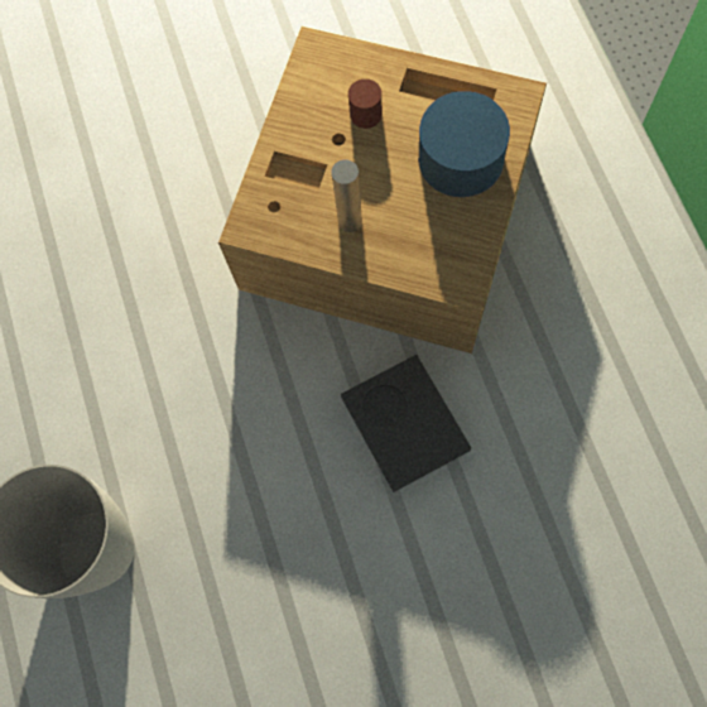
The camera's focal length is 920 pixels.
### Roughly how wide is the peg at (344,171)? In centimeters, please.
approx. 1.4 cm

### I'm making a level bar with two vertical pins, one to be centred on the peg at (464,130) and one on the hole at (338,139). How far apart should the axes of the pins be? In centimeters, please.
approx. 7.3 cm

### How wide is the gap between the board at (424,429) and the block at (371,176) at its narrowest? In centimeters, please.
approx. 1.3 cm

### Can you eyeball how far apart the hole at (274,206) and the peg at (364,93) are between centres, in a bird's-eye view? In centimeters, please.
approx. 8.1 cm

